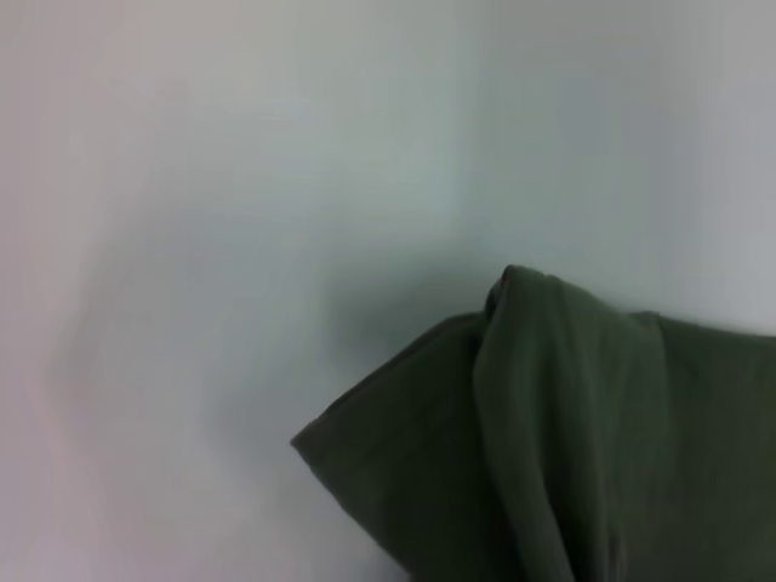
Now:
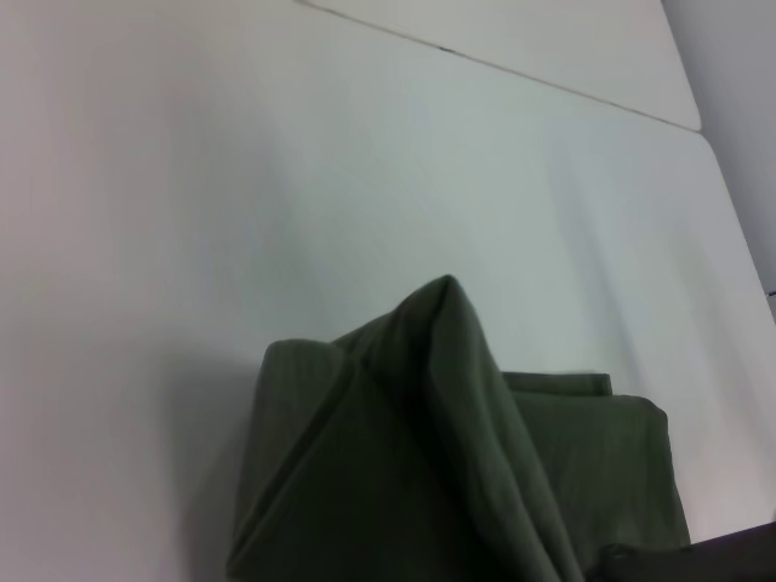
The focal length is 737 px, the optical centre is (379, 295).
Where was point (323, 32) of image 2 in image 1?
out of view
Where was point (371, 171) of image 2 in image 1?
out of view
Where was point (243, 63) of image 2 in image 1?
out of view
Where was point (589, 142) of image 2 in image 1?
out of view
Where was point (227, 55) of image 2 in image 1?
out of view
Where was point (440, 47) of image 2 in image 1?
out of view
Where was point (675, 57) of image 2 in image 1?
out of view
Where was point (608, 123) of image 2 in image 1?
out of view
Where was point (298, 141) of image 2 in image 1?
out of view
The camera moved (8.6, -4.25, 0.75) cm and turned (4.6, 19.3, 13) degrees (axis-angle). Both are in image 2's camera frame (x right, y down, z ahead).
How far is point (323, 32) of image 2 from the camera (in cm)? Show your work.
Match in image 1: out of view, so can't triangulate
Depth ≈ 44.8 cm
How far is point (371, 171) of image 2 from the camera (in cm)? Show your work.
Match in image 1: out of view, so can't triangulate
Depth ≈ 43.9 cm
